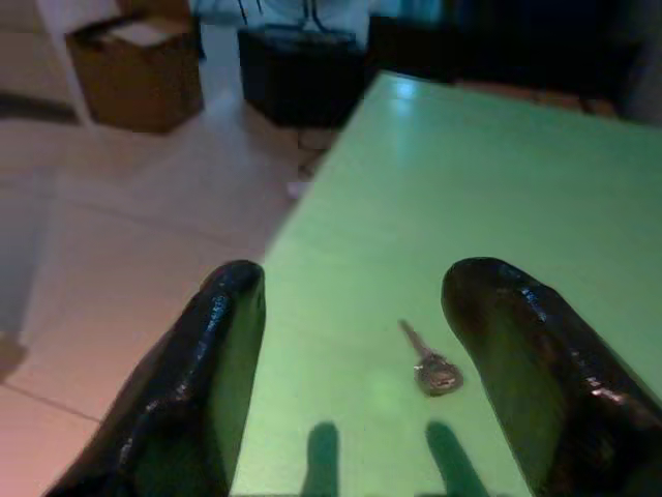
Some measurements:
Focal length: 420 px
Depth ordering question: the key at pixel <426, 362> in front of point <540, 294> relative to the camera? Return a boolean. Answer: False
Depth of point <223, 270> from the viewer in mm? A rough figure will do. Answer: Looks like 91 mm.
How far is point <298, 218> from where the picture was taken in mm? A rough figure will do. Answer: 319 mm.
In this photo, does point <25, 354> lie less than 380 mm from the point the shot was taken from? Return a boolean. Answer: False
